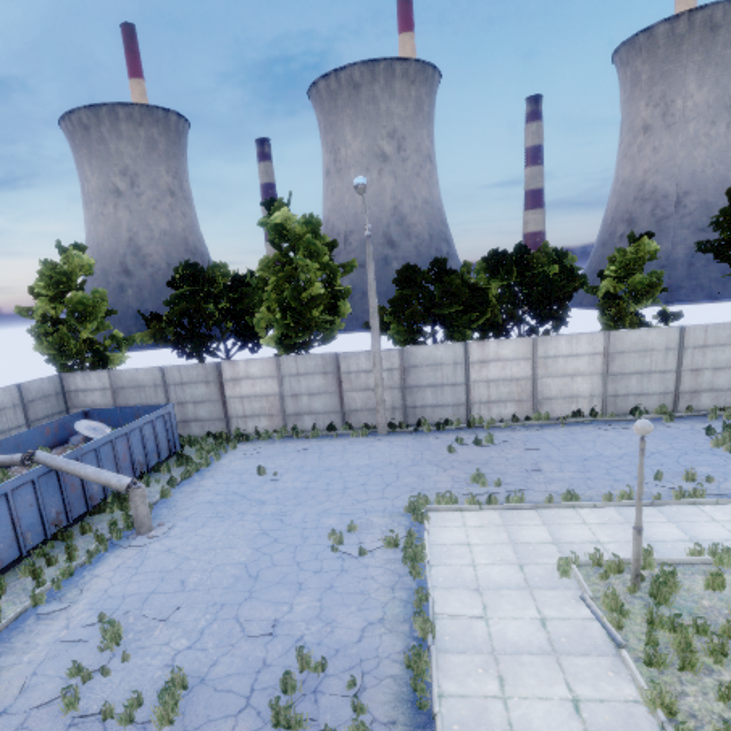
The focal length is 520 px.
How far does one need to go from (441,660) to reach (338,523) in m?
6.12

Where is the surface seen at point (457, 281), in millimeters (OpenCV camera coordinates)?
(4385, -3925, 26093)

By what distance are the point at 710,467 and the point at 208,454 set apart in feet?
60.7

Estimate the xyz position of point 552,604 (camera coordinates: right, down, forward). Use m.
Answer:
(3.63, 4.68, 9.85)

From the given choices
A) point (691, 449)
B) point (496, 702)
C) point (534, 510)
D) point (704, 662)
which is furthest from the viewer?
point (691, 449)

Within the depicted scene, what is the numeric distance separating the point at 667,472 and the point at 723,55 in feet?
328

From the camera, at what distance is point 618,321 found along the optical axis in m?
26.7

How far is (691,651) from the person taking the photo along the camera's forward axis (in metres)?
8.23

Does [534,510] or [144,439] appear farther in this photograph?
[144,439]

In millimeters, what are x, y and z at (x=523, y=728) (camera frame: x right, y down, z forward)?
(2240, 5160, 6946)

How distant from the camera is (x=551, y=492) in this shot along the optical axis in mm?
15329

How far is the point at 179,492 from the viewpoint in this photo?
17464 mm

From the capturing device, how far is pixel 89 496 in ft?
52.1

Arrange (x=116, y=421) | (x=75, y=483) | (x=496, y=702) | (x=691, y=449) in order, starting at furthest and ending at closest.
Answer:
(x=116, y=421) → (x=691, y=449) → (x=75, y=483) → (x=496, y=702)

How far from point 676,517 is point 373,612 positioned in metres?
8.47

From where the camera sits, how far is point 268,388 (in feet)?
80.8

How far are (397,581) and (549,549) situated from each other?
3763mm

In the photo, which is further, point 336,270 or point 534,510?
point 336,270

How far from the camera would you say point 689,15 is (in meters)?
89.3

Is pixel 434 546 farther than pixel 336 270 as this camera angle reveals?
No

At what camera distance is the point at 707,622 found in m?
9.10

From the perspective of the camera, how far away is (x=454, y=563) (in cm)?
1157

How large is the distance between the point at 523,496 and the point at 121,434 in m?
13.8
